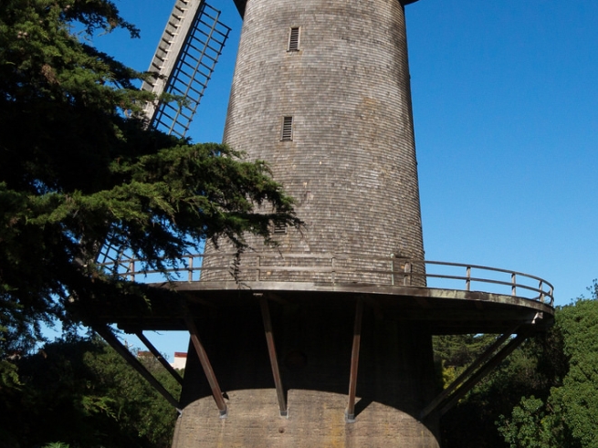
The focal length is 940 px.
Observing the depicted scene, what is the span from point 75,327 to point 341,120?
9691 mm

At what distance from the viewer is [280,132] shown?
19.9 meters

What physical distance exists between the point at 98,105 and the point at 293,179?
1051cm

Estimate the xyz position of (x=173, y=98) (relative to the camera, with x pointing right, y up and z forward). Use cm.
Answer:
(-119, 122, 930)

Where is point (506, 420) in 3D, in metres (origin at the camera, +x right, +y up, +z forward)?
(6.16, -5.79, 27.46)

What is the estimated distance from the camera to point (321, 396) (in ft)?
61.7

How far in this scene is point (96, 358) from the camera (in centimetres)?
4734

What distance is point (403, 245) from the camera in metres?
19.5

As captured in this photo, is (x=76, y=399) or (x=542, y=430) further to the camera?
(x=542, y=430)

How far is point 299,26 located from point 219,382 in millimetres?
7777

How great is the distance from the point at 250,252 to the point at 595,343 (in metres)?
11.9

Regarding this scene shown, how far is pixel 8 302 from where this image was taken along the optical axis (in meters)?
8.95

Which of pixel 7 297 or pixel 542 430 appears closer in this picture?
pixel 7 297

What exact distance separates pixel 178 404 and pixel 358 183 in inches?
252

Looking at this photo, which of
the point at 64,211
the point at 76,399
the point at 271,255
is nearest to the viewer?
the point at 64,211

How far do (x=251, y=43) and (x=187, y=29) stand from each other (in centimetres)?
168

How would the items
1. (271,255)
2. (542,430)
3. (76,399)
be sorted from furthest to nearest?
(542,430), (271,255), (76,399)

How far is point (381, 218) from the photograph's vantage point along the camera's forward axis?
19.2 meters

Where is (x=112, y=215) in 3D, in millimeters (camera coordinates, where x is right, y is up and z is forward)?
(-1747, 85, 9241)

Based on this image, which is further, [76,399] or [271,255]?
[271,255]

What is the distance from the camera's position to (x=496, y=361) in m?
20.4

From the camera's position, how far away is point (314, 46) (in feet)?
66.7

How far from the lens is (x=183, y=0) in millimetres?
22695
